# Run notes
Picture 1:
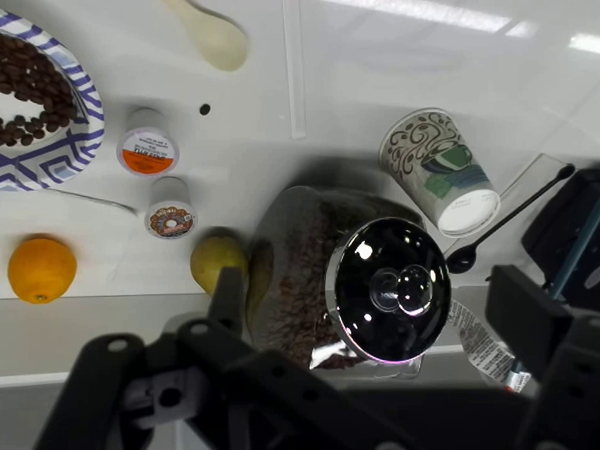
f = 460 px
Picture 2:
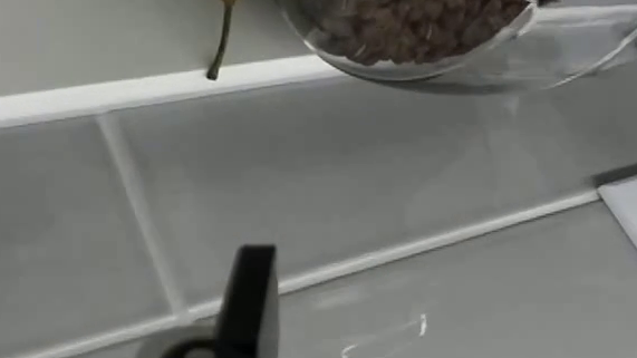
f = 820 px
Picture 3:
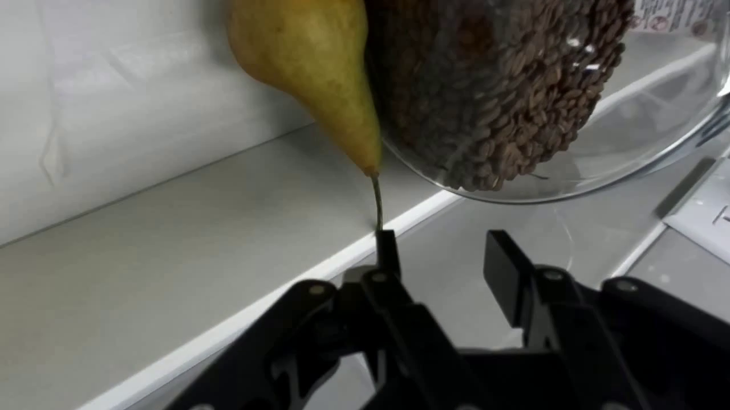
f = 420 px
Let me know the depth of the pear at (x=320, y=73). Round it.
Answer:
About 0.19m
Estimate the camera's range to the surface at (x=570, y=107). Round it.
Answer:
About 0.26m
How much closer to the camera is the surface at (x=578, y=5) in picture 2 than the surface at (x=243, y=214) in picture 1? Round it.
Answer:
0.23m
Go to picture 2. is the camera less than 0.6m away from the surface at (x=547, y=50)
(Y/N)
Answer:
Y
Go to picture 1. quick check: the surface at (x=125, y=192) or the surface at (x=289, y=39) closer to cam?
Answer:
The surface at (x=289, y=39)
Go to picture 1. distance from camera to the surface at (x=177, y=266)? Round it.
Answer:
About 0.54m
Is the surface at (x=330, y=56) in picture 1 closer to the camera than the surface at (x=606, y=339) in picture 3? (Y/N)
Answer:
N
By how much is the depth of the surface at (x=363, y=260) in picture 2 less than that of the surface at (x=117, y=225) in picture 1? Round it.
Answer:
0.12m
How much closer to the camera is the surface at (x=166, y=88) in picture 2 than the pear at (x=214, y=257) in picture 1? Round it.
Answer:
0.12m
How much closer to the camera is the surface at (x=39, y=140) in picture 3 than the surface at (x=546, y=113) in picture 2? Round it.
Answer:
0.25m
